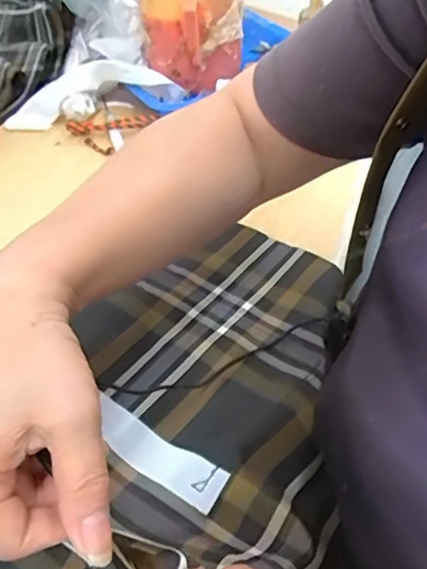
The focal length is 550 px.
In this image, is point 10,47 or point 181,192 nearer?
point 181,192

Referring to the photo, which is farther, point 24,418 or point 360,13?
point 360,13

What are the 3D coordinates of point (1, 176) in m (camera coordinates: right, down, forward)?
(-0.212, -0.108, 0.546)

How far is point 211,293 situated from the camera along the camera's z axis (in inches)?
16.28

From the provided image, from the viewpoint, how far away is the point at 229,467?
0.301 metres

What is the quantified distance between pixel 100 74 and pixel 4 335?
441 mm

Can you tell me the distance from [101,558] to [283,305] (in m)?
0.225

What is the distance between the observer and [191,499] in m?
0.295

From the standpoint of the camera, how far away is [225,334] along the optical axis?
383 mm

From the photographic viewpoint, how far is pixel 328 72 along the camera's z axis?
0.927 feet

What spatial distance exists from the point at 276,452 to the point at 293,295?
12.8 centimetres

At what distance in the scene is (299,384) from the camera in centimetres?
34.4

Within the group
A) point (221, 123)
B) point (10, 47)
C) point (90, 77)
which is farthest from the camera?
point (10, 47)

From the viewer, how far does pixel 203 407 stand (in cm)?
34.8

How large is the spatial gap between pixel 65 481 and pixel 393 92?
0.806 ft

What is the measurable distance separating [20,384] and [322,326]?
0.715 feet

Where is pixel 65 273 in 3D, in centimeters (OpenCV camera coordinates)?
(-6.5, -0.5, 24.2)

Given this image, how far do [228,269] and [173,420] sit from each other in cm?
13.4

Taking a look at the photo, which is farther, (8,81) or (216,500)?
(8,81)

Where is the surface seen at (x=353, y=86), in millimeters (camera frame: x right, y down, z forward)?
(73, -104, 286)

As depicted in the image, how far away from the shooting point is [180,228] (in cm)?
30.1

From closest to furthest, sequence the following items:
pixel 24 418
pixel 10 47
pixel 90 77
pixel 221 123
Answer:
pixel 24 418 → pixel 221 123 → pixel 90 77 → pixel 10 47

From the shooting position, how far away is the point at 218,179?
31.6cm
